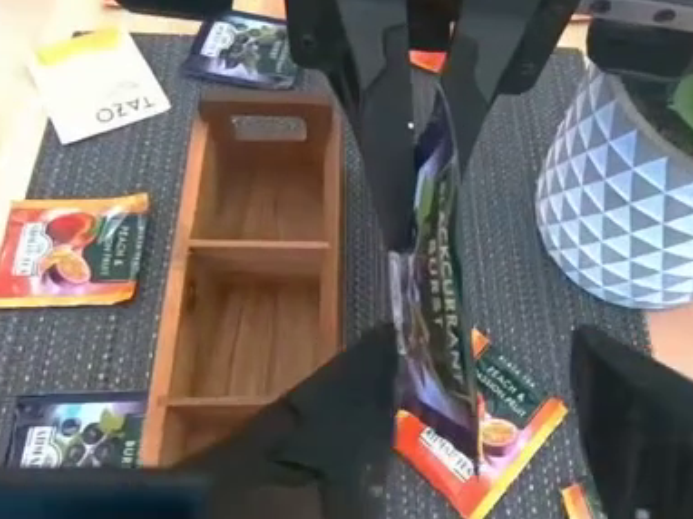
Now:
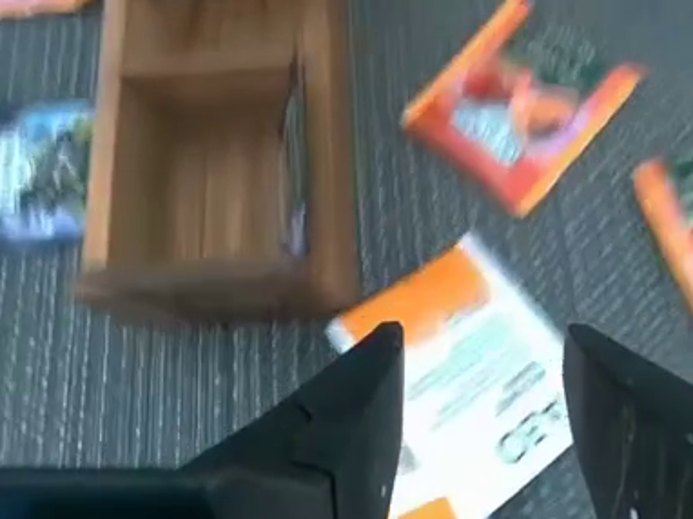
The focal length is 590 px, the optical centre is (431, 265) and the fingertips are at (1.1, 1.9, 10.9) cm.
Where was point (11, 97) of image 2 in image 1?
[45, 382]
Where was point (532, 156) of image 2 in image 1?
[484, 472]
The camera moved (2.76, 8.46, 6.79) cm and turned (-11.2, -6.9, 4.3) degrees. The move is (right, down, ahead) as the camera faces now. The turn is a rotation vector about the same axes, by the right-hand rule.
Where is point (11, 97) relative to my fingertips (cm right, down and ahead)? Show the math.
In image 1: (45, 382)
Lens distortion: small
Without the rotation = (45, 382) rotated by (11.2, 6.9, -4.3) degrees = (151, 285)
Disparity in y = 285 − 97 = 188 px
Pixels from centre = 285 − 265 = 20 px
Depth = (focal length × move down − pixels from centre × move ahead) / disparity = (590 × 8.46 − 20 × 6.79) / 188 = (4991.4 − 135.8) / 188 = 4855.6 / 188 = 25.8 cm
Right of the camera ≈ -18.6 cm
Down from the camera ≈ -7.5 cm
From the fingertips = (right, down, depth) − fingertips = (-18.6, -7.5, 25.8) − (1.1, 1.9, 10.9) = (-19.7, -9.4, 14.9) cm
Between the fingers? no
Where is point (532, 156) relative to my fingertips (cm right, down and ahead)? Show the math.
In image 1: (484, 472)
Lens distortion: small
Without the rotation = (484, 472) rotated by (11.2, 6.9, -4.3) degrees = (564, 345)
Disparity in y = 345 − 156 = 189 px
Pixels from centre = 345 − 265 = 80 px
Depth = (focal length × move down − pixels from centre × move ahead) / disparity = (590 × 8.46 − 80 × 6.79) / 189 = (4991.4 − 543.2) / 189 = 4448.2 / 189 = 23.5 cm
Right of the camera = (x − centre x) × depth / focal length = (532 − 431) × 23.5 / 590 = 4.0 cm
Down from the camera = (y − centre y) × depth / focal length = (156 − 265) × 23.5 / 590 = -4.3 cm
From the fingertips = (right, down, depth) − fingertips = (4.0, -4.3, 23.5) − (1.1, 1.9, 10.9) = (2.9, -6.2, 12.6) cm
Between the fingers? no
